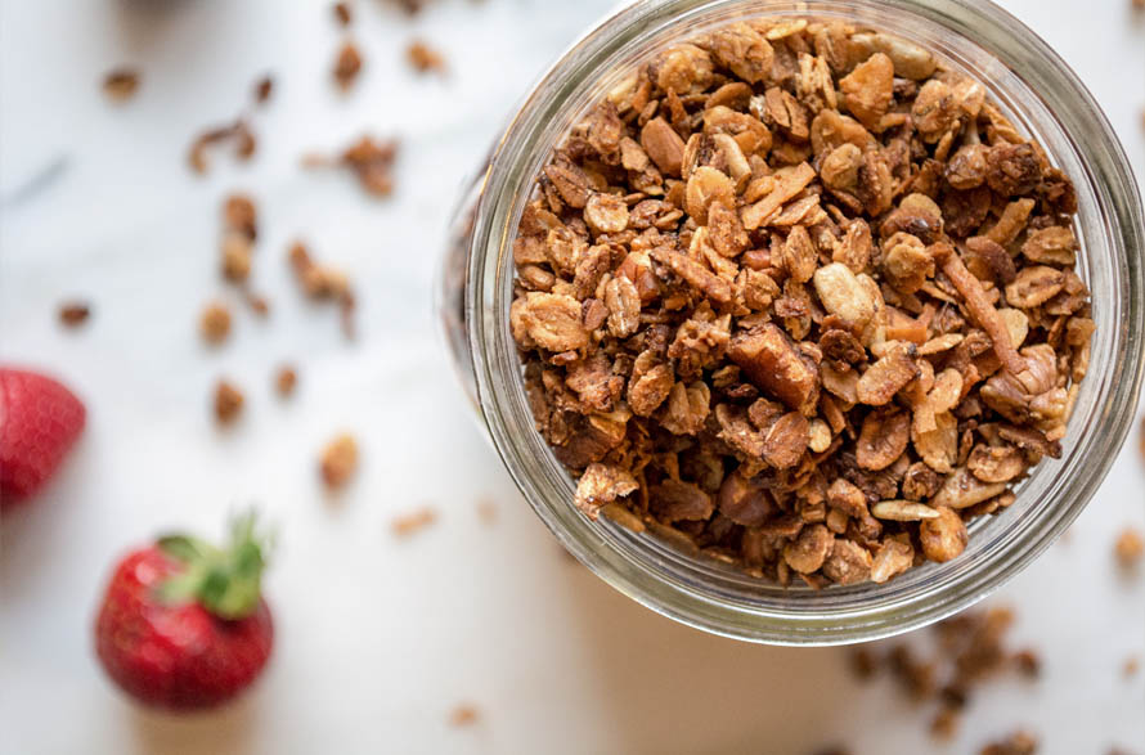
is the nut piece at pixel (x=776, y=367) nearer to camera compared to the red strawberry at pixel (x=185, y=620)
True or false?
True.
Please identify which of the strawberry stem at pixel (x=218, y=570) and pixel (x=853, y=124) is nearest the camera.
Looks like pixel (x=853, y=124).
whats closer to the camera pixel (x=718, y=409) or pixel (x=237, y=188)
The closer one is pixel (x=718, y=409).
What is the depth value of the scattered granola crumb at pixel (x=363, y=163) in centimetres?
Looks like 30.7 centimetres.
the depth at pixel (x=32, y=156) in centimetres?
The camera is 31.2 centimetres from pixel (x=32, y=156).
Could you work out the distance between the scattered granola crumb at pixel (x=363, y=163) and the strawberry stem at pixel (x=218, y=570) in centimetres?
7.5 centimetres or so.
